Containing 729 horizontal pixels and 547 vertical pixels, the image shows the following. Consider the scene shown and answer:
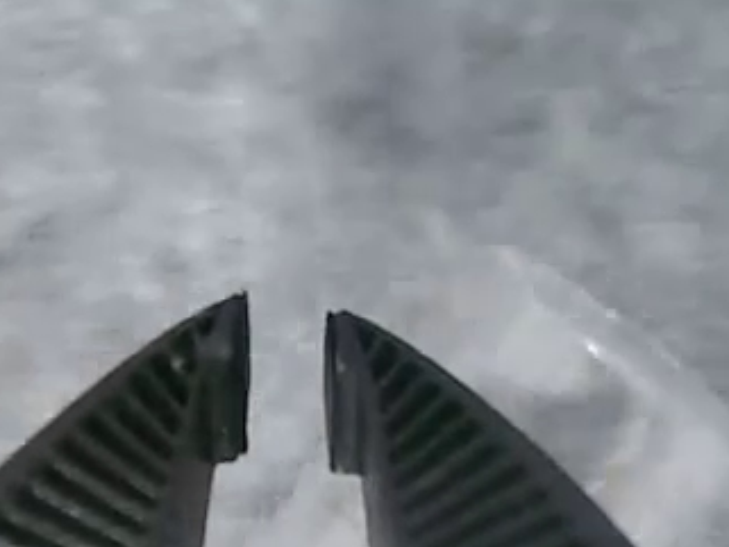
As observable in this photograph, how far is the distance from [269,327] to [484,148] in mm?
42

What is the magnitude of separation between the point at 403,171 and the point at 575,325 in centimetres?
3.5

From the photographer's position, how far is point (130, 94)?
15.1 cm

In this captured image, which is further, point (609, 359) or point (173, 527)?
point (609, 359)

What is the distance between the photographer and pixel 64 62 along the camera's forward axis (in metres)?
0.151

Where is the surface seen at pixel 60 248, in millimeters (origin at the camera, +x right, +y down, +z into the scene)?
(-46, -4, 156)

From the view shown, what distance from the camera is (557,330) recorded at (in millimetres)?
154

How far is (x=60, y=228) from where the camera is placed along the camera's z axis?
0.510ft

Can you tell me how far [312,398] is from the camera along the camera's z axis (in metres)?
0.158

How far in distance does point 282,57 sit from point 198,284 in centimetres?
3.7

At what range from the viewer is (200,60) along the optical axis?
0.149 m

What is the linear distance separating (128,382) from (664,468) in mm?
84

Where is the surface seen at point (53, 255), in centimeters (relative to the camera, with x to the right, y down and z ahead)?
(-4.7, -0.3, 15.6)

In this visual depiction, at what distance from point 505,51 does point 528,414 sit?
0.055 meters

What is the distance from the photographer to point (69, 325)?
0.158 metres

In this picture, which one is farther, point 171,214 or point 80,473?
point 171,214

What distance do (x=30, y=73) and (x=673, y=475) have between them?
4.47 inches

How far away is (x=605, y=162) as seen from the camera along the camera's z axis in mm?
149

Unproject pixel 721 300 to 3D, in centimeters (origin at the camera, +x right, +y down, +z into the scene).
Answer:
(5.3, 0.4, 15.2)

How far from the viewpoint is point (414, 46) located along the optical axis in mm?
147

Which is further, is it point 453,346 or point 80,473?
point 453,346
